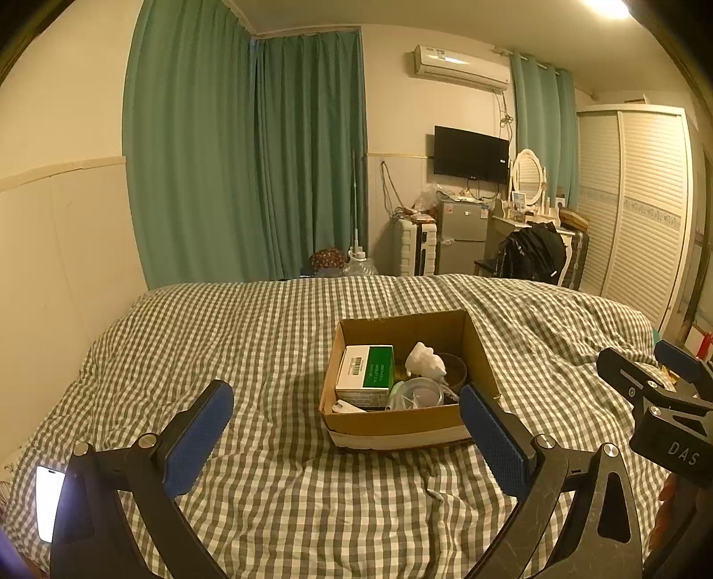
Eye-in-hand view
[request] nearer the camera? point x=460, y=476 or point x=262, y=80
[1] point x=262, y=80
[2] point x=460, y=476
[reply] [2]
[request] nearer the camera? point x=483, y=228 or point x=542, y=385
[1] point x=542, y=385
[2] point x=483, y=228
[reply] [1]
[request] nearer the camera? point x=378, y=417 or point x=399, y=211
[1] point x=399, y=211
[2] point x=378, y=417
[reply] [2]
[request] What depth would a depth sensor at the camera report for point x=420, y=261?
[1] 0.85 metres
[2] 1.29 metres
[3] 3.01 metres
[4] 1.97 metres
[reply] [4]
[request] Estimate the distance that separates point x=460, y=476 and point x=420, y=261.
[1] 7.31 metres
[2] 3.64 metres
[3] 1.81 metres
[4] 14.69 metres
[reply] [3]
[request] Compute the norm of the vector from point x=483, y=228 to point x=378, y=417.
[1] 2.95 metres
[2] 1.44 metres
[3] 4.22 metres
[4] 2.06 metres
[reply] [4]
